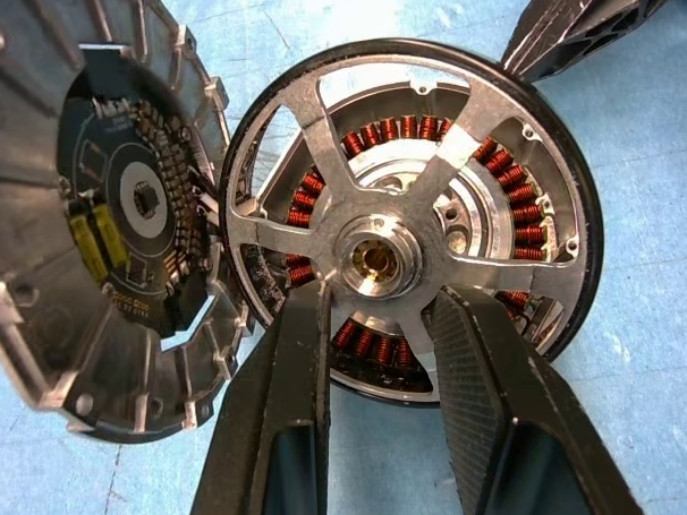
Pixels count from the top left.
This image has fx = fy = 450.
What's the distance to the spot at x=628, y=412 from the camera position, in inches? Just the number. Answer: 5.0
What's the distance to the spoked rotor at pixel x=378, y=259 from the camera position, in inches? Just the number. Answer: 3.9
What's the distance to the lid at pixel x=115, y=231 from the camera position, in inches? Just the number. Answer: 3.5
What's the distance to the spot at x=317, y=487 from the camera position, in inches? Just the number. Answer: 2.5
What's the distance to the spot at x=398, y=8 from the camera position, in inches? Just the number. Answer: 7.2
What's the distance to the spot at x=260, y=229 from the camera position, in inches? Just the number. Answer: 4.2
